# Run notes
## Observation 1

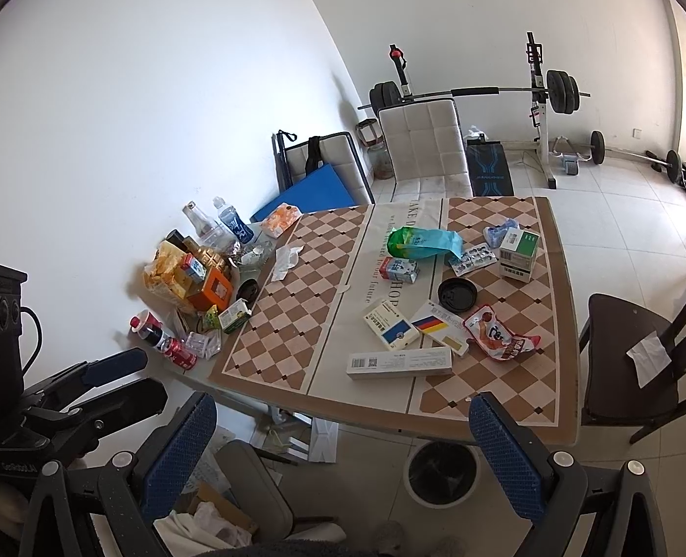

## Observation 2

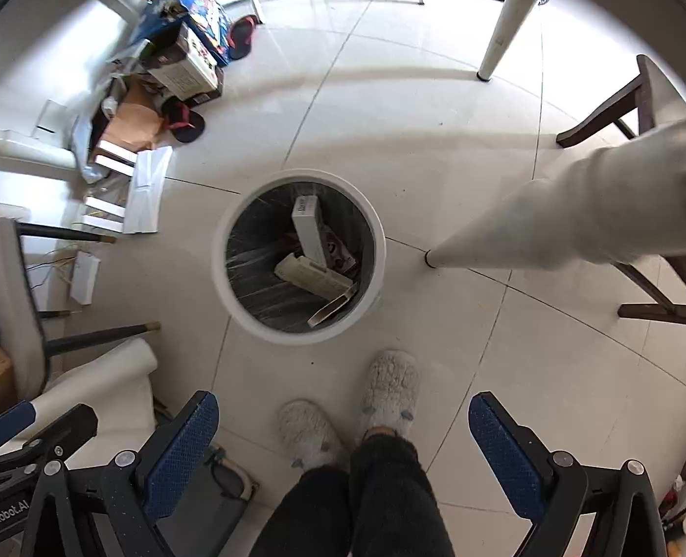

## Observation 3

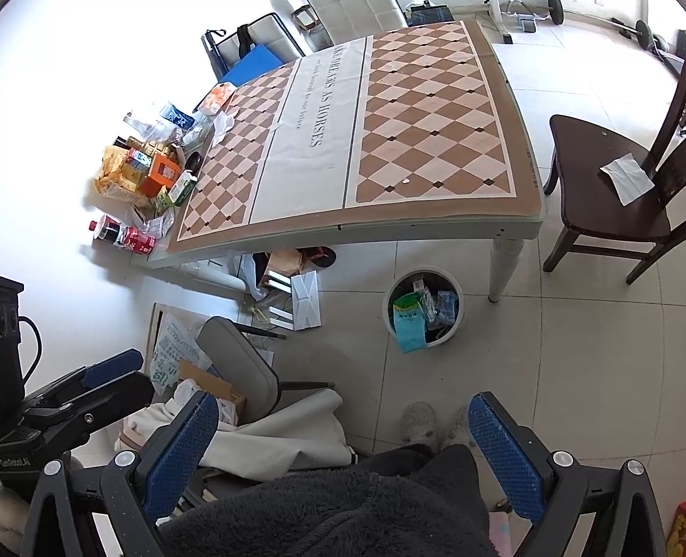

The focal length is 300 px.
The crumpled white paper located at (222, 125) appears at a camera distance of 890mm.
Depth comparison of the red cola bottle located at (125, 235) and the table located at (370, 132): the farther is the red cola bottle.
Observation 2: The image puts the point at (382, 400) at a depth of 576mm.
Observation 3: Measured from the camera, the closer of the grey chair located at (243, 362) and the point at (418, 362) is the grey chair located at (243, 362).
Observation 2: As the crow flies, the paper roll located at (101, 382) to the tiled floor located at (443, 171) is 893mm.
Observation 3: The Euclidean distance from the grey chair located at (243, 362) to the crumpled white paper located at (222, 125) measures 816mm.
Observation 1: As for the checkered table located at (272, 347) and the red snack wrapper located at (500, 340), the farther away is the checkered table.
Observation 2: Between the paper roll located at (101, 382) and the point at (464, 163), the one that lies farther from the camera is the point at (464, 163).
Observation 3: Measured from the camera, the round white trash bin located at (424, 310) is 960mm away.
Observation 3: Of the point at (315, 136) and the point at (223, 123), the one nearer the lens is the point at (315, 136).
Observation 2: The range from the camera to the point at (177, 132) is 710mm.
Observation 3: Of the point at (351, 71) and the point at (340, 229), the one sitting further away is the point at (351, 71).
